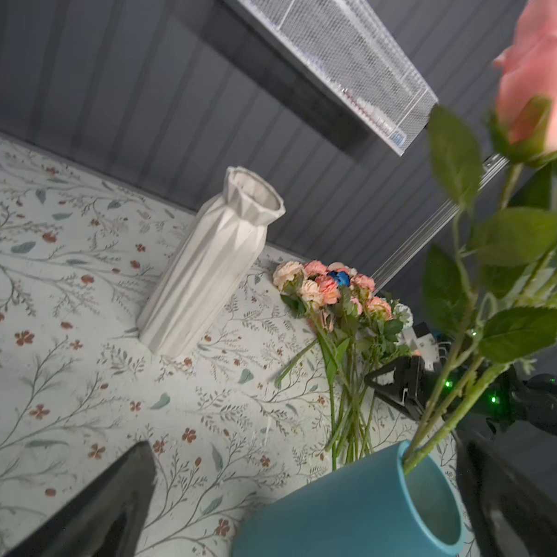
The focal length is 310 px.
For which would a laser rangefinder at the camera measure a shorter light flight time: the white vase at column 219, row 250 or the blue vase at column 367, row 511? the blue vase
If a depth map placed the blue vase at column 367, row 511 at the distance where the white vase at column 219, row 250 really is, would the mapped distance for the blue vase at column 367, row 511 be too high or too low? too high
If a push sent the blue vase at column 367, row 511 sliding toward the white vase at column 219, row 250, which direction would it head from the camera's viewpoint, left or right? left
Rotate the picture 270 degrees clockwise. Does the blue vase at column 367, row 511 end up below or above the white vase at column 219, row 250? above
